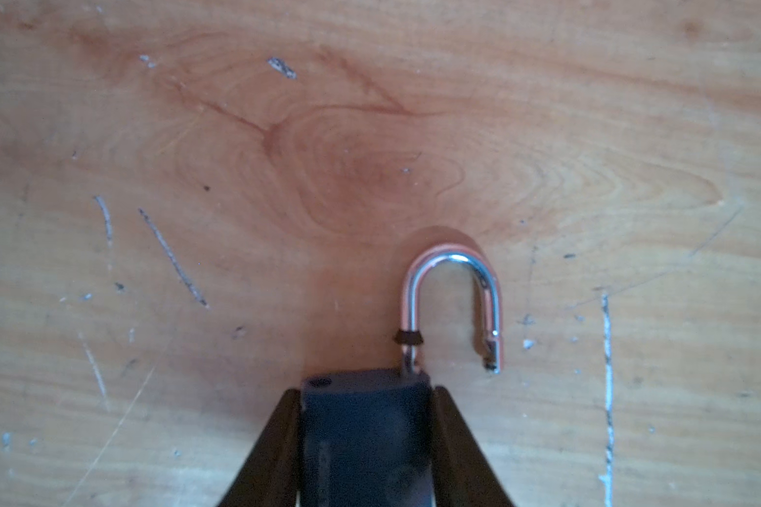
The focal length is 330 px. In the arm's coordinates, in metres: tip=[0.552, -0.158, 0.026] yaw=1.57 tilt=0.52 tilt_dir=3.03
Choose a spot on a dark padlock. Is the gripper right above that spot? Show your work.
Dark padlock: pixel (367, 448)
Going straight down, the gripper lands at: (359, 408)
Offset right in the picture ≈ 0.002 m
Offset up in the picture ≈ -0.009 m
Picture right, in the arm's axes = (cos(yaw), sin(yaw)) = (cos(1.57), sin(1.57)) = (0.001, 1.000)
Picture up, in the arm's axes = (-sin(yaw), cos(yaw)) = (-1.000, 0.001)
Move = offset right × picture right + offset up × picture up = 0.002 × (0.001, 1.000) + (-0.009) × (-1.000, 0.001) = (0.009, 0.002) m
Target = tip + move = (0.552, -0.158) + (0.009, 0.002) = (0.561, -0.156) m
Distance to move = √(0.009² + 0.002²) = 0.009 m
Lined up (within 0.02 m)? 0.009 < 0.02, so yes
